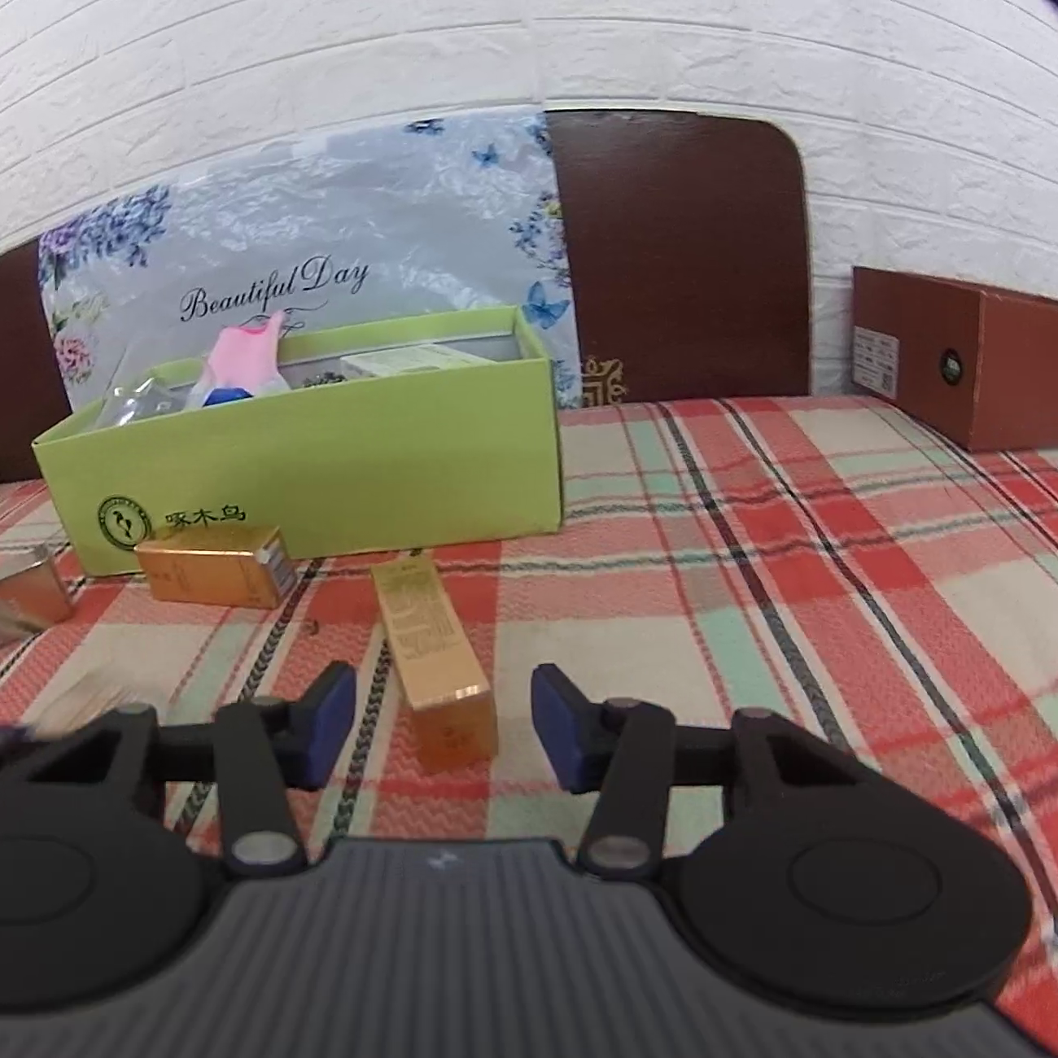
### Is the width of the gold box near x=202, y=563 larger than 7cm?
no

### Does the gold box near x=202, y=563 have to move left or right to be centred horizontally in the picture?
right

